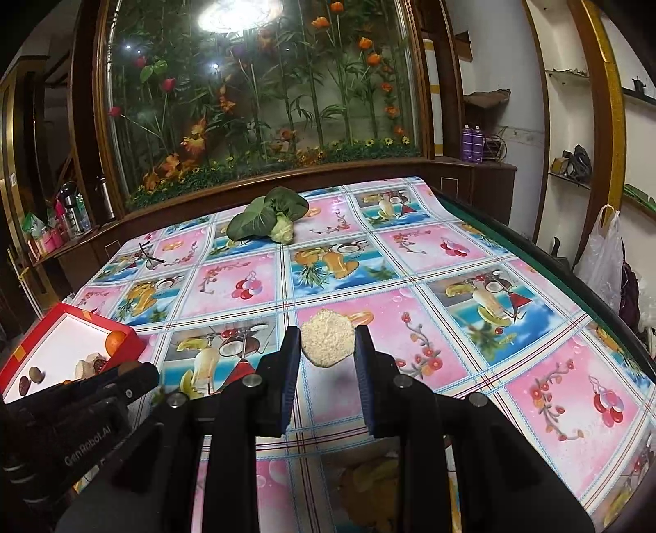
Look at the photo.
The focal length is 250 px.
**depth from camera for the pale grainy beige chunk near (326, 343)**
12.2 cm

**depth from camera for the surface at (420, 229)**
38.2 cm

**depth from camera for the surface at (131, 414)**
14.0 cm

**depth from camera for the red tray near (122, 349)**
17.9 cm

**depth from camera for the surface at (192, 242)**
43.6 cm

